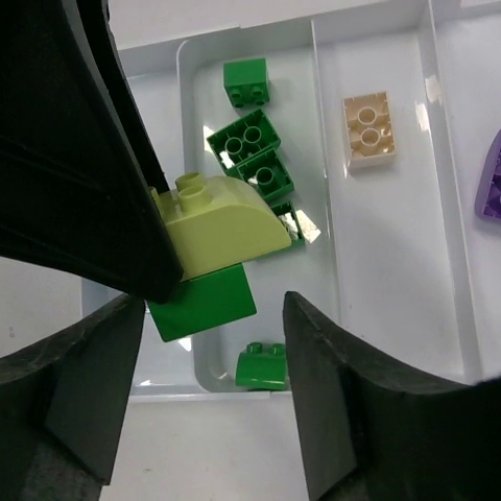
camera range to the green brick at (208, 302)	127 mm
